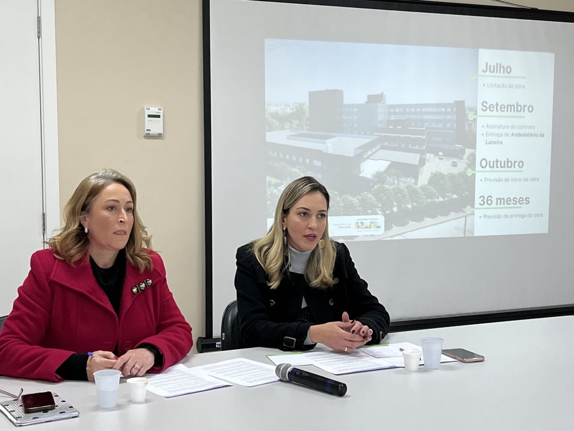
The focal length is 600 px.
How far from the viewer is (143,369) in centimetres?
175

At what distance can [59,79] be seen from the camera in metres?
3.45

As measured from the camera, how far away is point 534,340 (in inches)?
87.7

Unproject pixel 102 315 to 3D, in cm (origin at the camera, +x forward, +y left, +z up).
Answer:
(198, 61, -33)

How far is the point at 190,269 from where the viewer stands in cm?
383

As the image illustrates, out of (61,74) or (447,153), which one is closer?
(61,74)

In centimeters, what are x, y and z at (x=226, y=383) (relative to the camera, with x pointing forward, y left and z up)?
(171, 17, -48)

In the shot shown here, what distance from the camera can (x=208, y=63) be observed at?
12.1 feet

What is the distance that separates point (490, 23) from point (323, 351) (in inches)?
126

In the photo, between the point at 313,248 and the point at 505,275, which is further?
the point at 505,275

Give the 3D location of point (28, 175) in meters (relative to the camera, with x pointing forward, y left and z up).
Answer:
(3.37, 1.45, 0.22)

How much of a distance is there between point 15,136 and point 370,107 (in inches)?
88.1

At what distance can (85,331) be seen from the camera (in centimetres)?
197

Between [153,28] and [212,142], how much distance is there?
764 mm

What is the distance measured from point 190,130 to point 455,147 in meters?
1.90

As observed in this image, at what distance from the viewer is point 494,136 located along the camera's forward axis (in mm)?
4406

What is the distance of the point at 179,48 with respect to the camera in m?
3.67

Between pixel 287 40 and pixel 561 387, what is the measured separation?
2.80m

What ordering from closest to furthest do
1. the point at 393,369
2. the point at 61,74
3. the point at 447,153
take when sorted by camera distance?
1. the point at 393,369
2. the point at 61,74
3. the point at 447,153

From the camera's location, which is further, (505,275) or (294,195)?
(505,275)

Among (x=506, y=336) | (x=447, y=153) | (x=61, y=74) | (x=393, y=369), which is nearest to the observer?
(x=393, y=369)

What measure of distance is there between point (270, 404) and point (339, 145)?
270 centimetres

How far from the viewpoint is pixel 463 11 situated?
167 inches
